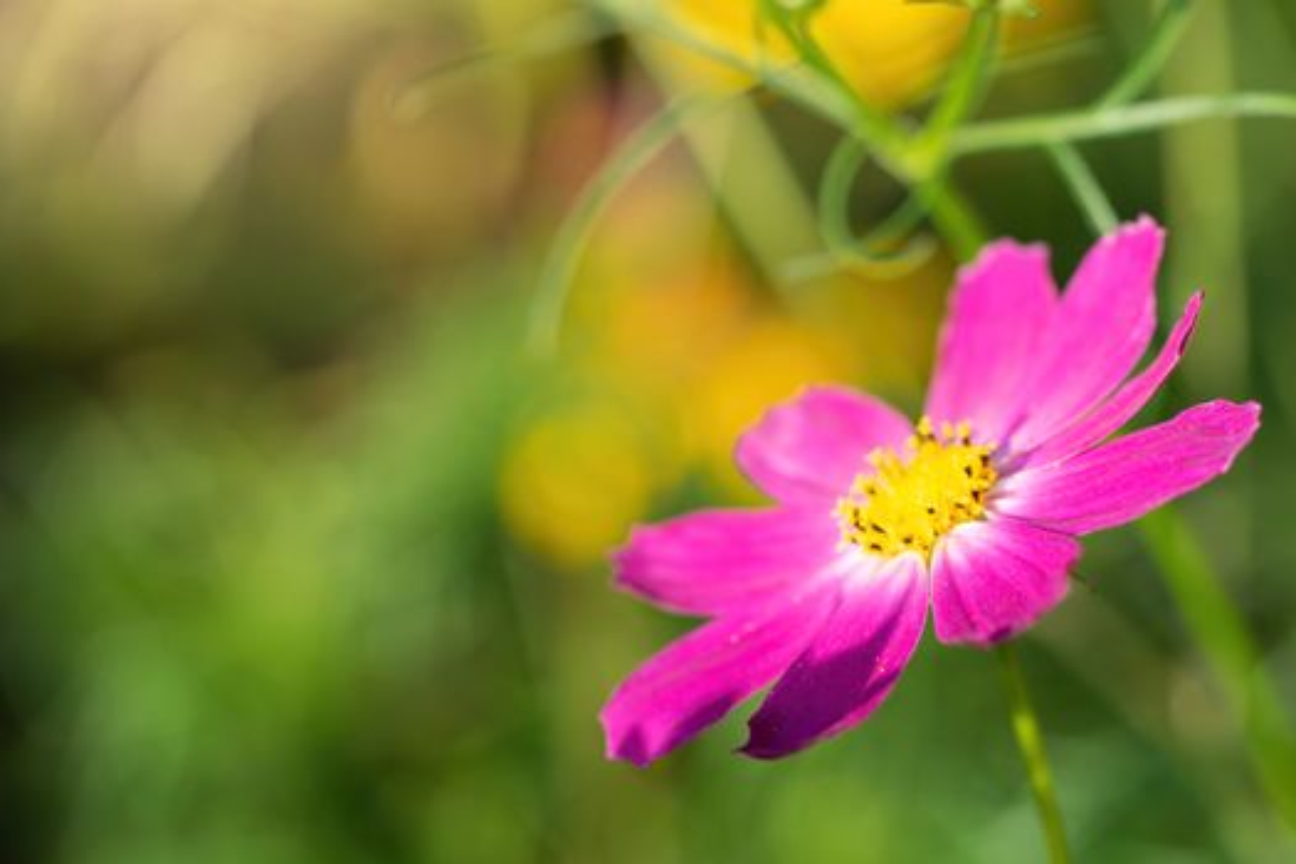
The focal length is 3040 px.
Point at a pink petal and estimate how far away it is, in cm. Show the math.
Pixel: (1131, 470)
Edges: (1001, 512), (1257, 423)
Span in the image = √((1257 − 1001)² + (512 − 423)²) = 271 px
Actual span ≈ 2.3 cm
Depth = focal length × actual span ÷ span in the image = 3040 × 2.3 ÷ 271 = 25.8 cm
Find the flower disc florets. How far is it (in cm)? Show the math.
Pixel: (919, 492)
Edges: (845, 539), (991, 445)
Span in the image = √((991 − 845)² + (539 − 445)²) = 174 px
Actual span ≈ 1.7 cm
Depth = focal length × actual span ÷ span in the image = 3040 × 1.7 ÷ 174 = 29.7 cm
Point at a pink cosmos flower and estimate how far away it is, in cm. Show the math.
Pixel: (922, 504)
Edges: (606, 731), (1198, 302)
Span in the image = √((1198 − 606)² + (731 − 302)²) = 731 px
Actual span ≈ 6.9 cm
Depth = focal length × actual span ÷ span in the image = 3040 × 6.9 ÷ 731 = 28.7 cm
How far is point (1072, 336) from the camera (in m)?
0.289
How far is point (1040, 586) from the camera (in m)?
0.252
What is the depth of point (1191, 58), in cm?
42.2
